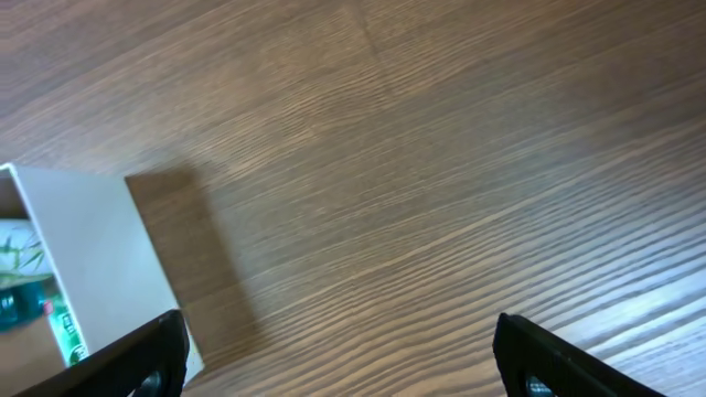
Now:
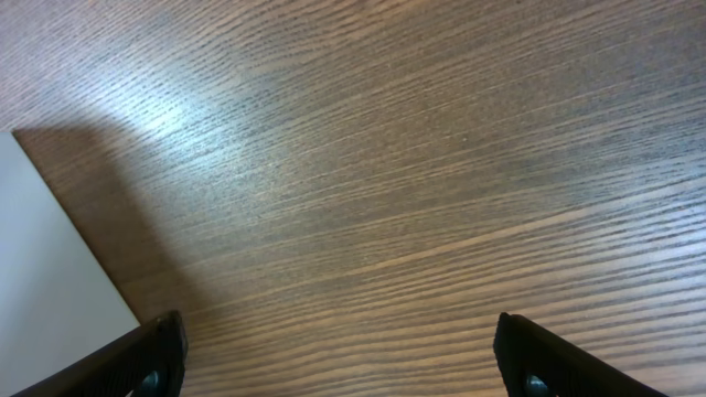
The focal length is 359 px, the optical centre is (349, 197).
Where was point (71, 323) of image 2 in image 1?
hidden
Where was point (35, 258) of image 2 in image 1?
[135, 266]
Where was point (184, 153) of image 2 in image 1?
[264, 185]
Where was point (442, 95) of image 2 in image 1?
[439, 136]
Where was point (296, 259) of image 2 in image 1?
[345, 258]
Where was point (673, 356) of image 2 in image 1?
[612, 297]
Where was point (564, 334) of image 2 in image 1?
[542, 292]
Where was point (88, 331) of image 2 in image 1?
hidden
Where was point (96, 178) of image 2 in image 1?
[187, 209]
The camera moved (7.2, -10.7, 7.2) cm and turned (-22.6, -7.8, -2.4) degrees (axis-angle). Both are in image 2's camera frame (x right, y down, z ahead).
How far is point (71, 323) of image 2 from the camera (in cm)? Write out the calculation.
Same point in image 1: hidden, so can't triangulate
Estimated depth ≈ 23.3 cm
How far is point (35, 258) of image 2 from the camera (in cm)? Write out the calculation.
Same point in image 1: (135, 266)
Lens distortion: small
Corrected for the turn = (135, 266) rotated by (22.6, 7.8, 2.4) degrees = (196, 115)
Disparity in x = 196 - 35 = 161 px
Pixels from centre = 196 - 349 = -153 px
Depth = (focal length · move right - pixels from centre · move ahead) / disparity = (359 · 7.2 - (-153) · 7.2) / 161 = (2584.8 - (-1101.6)) / 161 = 3686.4 / 161 = 22.9 cm
